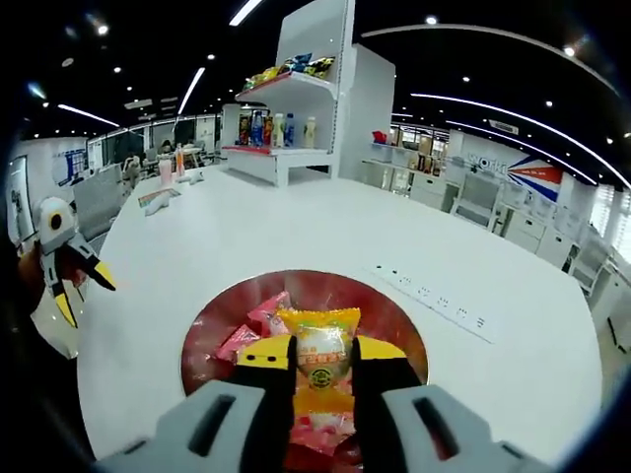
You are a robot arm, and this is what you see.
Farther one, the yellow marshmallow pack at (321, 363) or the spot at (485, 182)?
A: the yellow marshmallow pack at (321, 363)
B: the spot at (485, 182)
B
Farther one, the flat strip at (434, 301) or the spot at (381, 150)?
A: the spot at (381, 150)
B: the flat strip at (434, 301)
A
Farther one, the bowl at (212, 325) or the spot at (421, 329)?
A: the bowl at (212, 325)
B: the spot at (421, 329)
B
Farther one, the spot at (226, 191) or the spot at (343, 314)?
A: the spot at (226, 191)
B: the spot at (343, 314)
A
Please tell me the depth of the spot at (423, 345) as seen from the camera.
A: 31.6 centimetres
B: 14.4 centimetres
B
